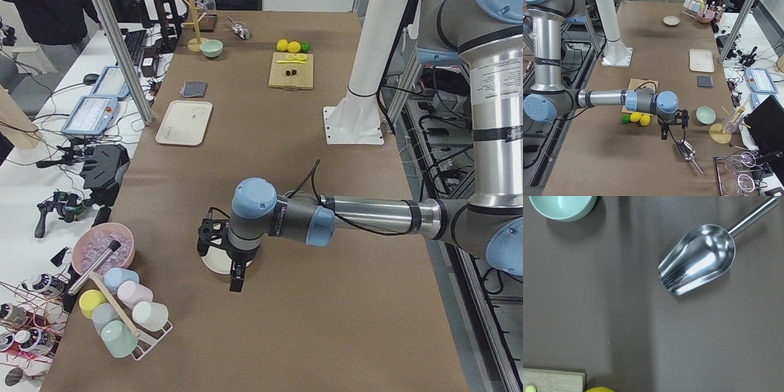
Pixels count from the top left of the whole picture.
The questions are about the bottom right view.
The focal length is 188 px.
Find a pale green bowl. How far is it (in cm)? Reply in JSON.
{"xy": [561, 206], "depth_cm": 40.3}
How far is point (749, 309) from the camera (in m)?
0.372
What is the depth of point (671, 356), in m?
0.386
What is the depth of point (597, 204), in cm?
40.5
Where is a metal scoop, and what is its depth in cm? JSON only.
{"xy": [698, 259], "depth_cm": 35.6}
